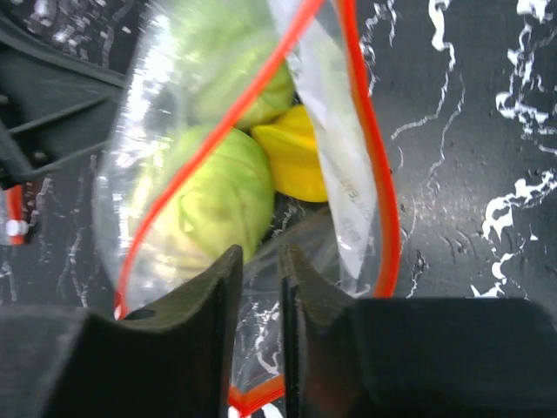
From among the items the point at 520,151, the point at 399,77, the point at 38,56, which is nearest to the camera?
the point at 38,56

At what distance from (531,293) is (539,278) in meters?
0.010

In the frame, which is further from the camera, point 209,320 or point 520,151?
point 520,151

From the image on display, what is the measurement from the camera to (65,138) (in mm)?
178

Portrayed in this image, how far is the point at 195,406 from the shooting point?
0.227 ft

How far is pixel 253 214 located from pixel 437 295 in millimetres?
131

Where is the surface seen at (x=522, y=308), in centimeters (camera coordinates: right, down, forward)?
(2.5, 1.0, 3.5)

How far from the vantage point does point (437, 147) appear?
0.746ft

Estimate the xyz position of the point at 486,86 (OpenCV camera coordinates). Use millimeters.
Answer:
(135, -82, 221)

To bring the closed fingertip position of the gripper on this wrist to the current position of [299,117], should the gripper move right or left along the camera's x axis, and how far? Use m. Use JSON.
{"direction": "right", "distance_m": 0.020}

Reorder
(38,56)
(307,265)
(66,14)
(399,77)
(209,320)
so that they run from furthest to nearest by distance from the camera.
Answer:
(66,14), (399,77), (38,56), (307,265), (209,320)

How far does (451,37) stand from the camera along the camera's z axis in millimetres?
230

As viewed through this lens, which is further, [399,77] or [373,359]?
[399,77]

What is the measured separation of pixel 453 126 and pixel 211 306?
0.211 m

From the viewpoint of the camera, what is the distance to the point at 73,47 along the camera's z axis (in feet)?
1.112

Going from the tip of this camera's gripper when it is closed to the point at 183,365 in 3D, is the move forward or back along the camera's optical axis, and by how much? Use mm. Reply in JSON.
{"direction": "back", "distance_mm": 94}

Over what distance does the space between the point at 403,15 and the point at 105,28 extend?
0.273 meters

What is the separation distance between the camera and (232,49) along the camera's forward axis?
0.565 feet

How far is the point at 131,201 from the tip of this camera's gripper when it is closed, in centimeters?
7.4

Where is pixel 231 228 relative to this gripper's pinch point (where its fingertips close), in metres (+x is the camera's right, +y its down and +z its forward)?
(-0.016, -0.008, 0.026)

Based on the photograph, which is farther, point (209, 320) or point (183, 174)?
point (183, 174)

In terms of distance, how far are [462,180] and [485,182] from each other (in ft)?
0.043

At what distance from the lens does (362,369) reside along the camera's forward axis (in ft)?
0.114

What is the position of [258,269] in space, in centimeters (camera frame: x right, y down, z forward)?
(-1.6, 4.3, 25.8)

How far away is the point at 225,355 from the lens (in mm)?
93

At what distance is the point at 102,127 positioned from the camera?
18.1 cm

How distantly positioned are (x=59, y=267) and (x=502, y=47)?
400 mm
